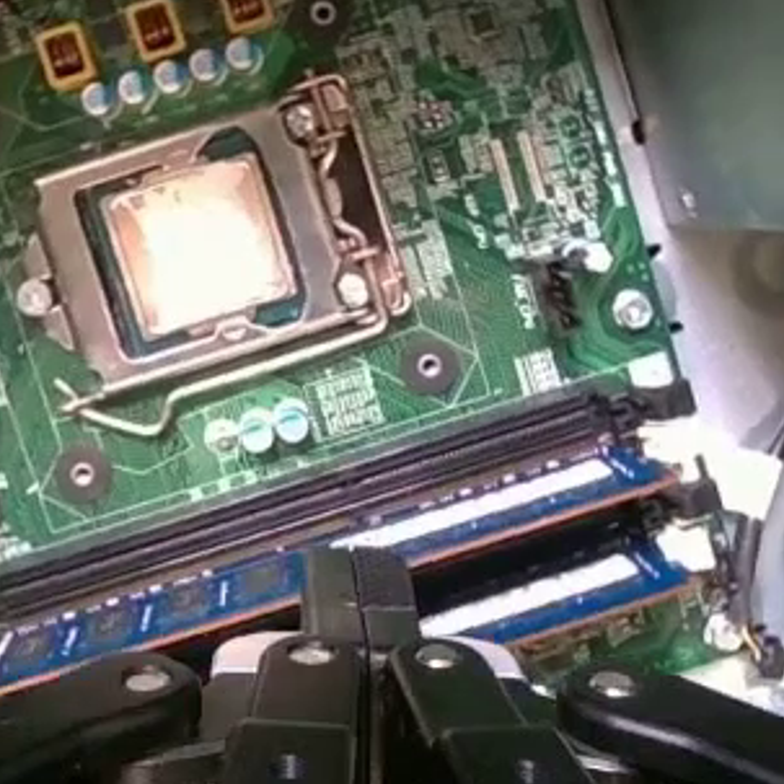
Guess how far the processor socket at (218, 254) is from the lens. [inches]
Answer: Roughly 8.0 inches.
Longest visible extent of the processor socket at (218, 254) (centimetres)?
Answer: I'd guess 7.3 centimetres.
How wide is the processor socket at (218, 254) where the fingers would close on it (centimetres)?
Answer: It measures about 5.1 centimetres.
